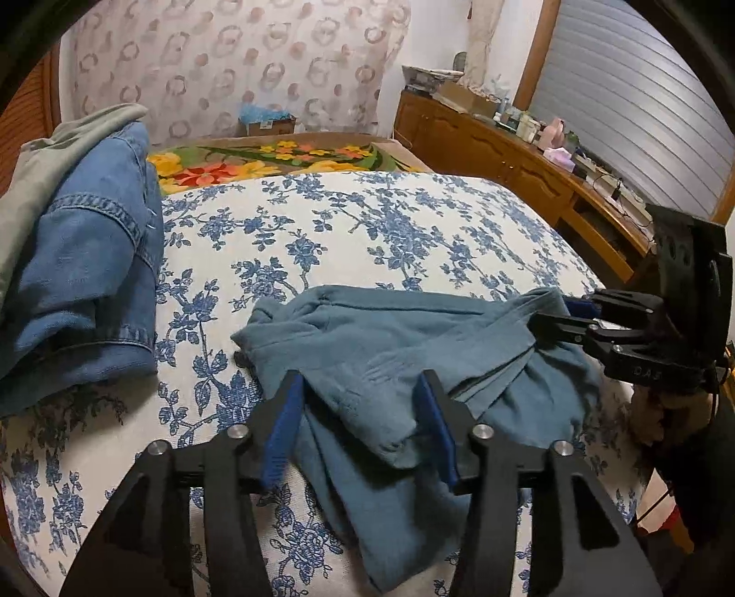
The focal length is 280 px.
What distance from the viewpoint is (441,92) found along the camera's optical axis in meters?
1.44

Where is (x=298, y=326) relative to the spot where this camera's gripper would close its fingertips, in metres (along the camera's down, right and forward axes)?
(-0.026, -0.032, 0.014)

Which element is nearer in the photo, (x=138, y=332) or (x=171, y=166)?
(x=138, y=332)

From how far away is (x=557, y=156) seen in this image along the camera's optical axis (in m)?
1.01

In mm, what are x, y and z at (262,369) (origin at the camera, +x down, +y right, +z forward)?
(30, -48, 132)

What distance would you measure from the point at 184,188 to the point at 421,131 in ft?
5.34

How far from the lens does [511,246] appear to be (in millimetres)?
284

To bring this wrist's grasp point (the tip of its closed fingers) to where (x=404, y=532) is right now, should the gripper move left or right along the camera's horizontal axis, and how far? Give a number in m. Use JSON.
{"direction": "right", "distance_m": 0.019}

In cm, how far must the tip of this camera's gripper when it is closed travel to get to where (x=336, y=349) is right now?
2.2

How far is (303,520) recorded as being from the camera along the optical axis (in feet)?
0.33

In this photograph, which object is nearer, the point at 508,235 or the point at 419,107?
the point at 508,235

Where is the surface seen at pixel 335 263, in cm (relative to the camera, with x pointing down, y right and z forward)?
(-3.4, -1.9, 20.9)

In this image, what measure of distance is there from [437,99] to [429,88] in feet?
0.44

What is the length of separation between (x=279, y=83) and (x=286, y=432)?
2001mm

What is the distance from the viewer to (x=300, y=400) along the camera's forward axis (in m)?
0.11

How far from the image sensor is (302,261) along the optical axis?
0.20 metres

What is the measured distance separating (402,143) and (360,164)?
1.18 metres

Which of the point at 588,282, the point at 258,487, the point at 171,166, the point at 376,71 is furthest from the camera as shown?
the point at 376,71

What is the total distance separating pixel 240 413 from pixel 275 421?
5.9 centimetres

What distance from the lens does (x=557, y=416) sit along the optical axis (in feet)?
0.43

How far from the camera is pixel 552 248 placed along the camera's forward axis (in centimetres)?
31.3

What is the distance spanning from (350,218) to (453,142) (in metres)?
1.64

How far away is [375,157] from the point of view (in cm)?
108.4

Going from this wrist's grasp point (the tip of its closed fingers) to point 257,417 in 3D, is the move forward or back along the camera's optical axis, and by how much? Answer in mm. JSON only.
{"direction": "back", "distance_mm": 46}

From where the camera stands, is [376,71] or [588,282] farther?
[376,71]

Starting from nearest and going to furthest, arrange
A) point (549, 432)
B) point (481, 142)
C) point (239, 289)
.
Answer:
1. point (549, 432)
2. point (239, 289)
3. point (481, 142)

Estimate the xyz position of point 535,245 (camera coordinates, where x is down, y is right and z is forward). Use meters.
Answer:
(-0.079, 0.221, 0.303)
